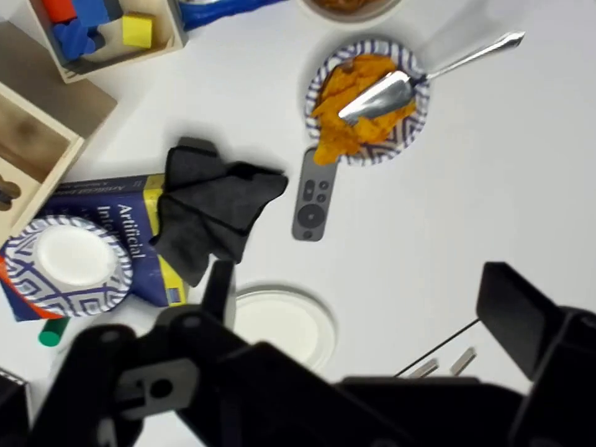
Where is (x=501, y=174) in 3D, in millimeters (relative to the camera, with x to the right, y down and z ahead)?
(280, -68, 648)

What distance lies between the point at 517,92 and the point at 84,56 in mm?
523

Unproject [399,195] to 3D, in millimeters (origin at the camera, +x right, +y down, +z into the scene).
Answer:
(140, -39, 643)

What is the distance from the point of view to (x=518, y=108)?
0.60 meters

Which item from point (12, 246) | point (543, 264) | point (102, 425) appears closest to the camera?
point (102, 425)

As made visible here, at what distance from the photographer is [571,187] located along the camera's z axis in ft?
2.20

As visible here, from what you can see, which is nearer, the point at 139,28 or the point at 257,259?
the point at 139,28

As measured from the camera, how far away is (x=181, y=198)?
543 mm

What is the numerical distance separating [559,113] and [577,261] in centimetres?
25.5

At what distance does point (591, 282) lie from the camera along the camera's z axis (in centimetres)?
76.3

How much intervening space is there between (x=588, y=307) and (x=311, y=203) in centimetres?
51.7

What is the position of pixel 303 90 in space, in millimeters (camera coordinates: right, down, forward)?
(6, -161, 556)

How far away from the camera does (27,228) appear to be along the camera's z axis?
1.690 ft

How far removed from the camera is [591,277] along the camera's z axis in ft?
2.49

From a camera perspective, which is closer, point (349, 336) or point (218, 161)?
point (218, 161)

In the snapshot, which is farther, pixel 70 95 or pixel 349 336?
pixel 349 336

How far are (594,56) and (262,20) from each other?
409 mm

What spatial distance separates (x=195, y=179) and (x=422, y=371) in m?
0.52

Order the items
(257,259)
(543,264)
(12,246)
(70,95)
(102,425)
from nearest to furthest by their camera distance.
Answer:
(102,425)
(70,95)
(12,246)
(257,259)
(543,264)

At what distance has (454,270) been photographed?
720 millimetres

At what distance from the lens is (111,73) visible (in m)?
0.52

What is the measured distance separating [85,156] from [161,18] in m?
0.20

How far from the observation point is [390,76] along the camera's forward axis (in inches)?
20.88
